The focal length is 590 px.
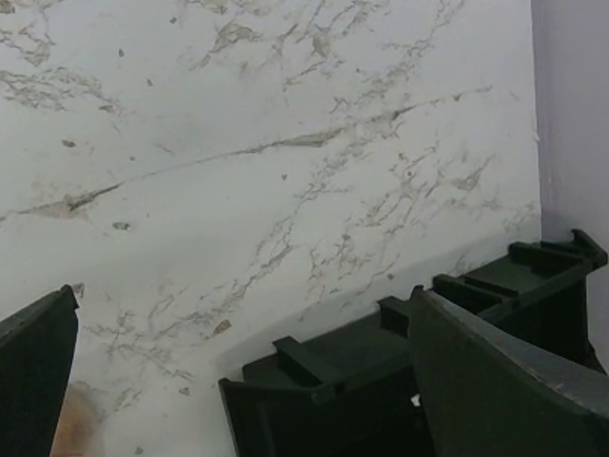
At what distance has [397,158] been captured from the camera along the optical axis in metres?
0.447

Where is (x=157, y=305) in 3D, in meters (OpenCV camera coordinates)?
(-0.093, 0.049, 0.363)

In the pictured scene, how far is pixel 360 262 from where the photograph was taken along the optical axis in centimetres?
44.4

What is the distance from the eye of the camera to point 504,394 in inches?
3.92

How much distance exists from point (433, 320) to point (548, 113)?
0.441m

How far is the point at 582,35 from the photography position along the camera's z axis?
478 millimetres

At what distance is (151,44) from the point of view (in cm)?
33.5

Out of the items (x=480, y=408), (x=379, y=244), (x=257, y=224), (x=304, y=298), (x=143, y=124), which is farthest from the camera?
(x=379, y=244)

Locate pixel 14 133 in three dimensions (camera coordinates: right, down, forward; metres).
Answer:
(-0.156, -0.052, 0.303)

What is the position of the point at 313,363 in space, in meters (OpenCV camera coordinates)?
(0.005, 0.085, 0.373)

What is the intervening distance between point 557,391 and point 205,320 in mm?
314

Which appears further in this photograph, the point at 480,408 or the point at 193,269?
the point at 193,269

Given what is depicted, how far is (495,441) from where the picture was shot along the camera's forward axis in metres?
0.103

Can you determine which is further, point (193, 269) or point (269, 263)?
point (269, 263)

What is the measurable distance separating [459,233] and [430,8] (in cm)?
17.8

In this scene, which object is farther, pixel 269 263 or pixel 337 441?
pixel 337 441

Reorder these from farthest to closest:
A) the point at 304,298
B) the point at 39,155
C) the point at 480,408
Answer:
the point at 304,298 → the point at 39,155 → the point at 480,408

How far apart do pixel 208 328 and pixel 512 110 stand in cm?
31.0

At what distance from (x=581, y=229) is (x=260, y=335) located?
0.303 metres

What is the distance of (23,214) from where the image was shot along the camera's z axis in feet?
1.022

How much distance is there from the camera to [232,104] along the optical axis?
14.48 inches

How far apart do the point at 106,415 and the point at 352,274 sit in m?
0.199

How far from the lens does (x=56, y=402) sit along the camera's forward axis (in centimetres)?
13.0
